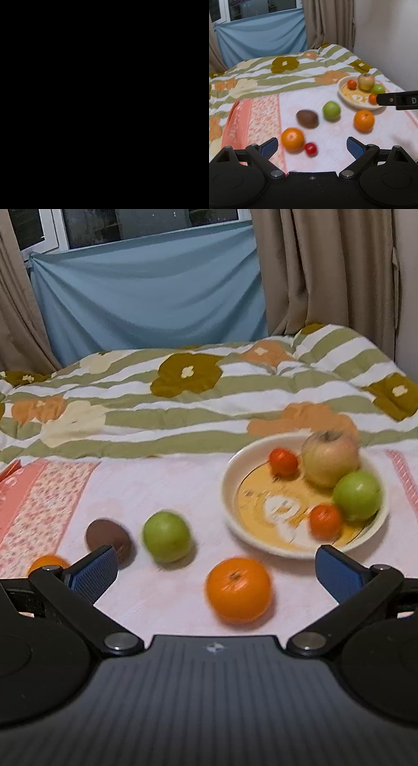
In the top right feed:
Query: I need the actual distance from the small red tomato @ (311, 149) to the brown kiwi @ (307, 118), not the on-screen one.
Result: 3.4 inches
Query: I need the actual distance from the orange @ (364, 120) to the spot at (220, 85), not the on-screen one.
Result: 43.1 inches
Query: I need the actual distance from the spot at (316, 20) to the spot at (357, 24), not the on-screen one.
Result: 21.1 inches
